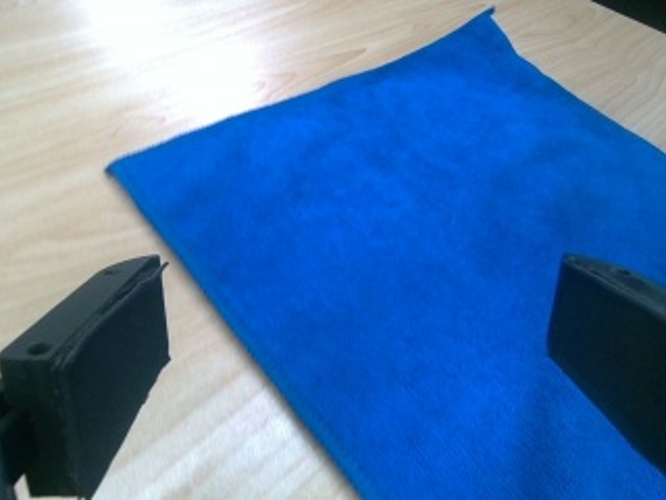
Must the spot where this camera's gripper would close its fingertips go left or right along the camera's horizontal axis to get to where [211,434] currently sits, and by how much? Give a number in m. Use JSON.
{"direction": "left", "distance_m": 0.046}

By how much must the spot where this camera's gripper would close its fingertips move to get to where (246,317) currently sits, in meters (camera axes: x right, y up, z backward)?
(-0.039, -0.020, -0.071)

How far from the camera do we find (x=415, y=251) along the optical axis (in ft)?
0.73

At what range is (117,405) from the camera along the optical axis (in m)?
0.07

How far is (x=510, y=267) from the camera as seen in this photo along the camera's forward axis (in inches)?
8.84

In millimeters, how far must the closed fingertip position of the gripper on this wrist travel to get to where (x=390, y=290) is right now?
94

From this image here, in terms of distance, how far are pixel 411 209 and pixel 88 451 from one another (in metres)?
0.20

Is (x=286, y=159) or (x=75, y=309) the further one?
(x=286, y=159)

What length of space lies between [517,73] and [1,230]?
35.1 centimetres

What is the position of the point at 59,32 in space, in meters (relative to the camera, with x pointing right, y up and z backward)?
(-0.186, 0.148, -0.294)

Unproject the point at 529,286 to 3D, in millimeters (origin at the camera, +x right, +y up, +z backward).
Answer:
(93, -17, -220)

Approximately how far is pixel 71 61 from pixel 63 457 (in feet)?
0.96

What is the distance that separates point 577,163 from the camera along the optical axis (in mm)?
291

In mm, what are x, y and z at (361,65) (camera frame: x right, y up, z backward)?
(20, 135, -331)

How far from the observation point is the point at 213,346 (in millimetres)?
175

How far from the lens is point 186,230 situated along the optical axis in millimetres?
207

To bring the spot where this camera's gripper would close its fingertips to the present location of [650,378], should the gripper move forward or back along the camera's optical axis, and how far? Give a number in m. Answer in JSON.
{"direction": "back", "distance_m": 0.039}

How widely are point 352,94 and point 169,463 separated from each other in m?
0.24

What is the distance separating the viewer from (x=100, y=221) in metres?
0.20

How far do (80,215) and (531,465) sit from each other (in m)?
0.21

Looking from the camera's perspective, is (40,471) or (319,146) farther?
(319,146)

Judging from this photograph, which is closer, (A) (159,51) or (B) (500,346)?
(B) (500,346)

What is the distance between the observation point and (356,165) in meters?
0.26

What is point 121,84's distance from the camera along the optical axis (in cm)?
27.0

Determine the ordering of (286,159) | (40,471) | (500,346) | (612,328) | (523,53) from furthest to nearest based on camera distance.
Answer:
(523,53), (286,159), (500,346), (612,328), (40,471)

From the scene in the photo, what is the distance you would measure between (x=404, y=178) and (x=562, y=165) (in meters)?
0.11

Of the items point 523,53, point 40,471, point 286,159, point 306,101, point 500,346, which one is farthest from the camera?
point 523,53
